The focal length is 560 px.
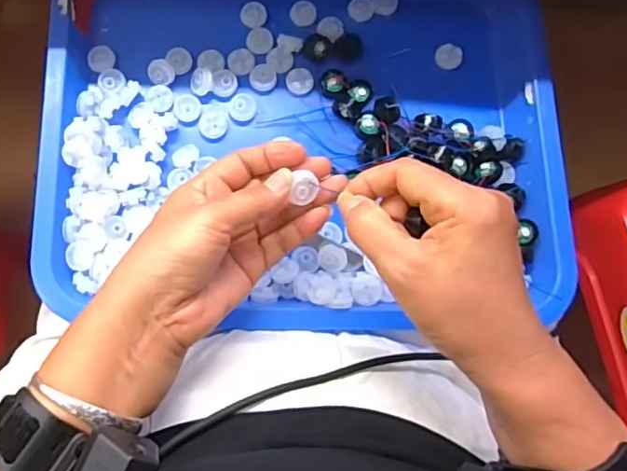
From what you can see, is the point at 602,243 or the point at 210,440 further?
the point at 602,243

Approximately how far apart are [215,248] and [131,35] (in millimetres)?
247

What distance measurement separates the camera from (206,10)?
0.46 meters

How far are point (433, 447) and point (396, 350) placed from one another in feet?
0.23

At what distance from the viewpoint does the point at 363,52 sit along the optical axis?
1.511ft

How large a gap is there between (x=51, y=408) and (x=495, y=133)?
0.37 metres

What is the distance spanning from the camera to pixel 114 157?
15.84 inches

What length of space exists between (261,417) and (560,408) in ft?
0.50

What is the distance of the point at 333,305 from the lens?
0.40 m

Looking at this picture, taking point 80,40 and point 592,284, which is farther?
point 592,284

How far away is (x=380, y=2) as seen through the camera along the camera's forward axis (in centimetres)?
47.4

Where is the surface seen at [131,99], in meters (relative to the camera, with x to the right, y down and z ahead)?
(-0.139, -0.104, 0.411)

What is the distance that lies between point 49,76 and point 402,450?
0.34m

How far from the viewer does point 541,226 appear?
1.494 feet

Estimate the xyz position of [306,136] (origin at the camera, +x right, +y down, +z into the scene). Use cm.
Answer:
(-0.6, -7.7, 43.9)

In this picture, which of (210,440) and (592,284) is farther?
(592,284)

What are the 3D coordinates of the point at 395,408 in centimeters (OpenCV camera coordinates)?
(4.6, 10.2, 35.7)

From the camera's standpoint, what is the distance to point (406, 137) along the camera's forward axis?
1.500 feet

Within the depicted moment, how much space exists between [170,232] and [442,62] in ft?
0.99

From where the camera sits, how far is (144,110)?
41.2 cm

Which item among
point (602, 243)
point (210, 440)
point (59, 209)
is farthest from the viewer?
point (602, 243)

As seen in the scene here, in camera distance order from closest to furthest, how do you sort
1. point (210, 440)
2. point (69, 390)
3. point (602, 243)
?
point (69, 390), point (210, 440), point (602, 243)

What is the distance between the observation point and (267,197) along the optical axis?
1.042 ft
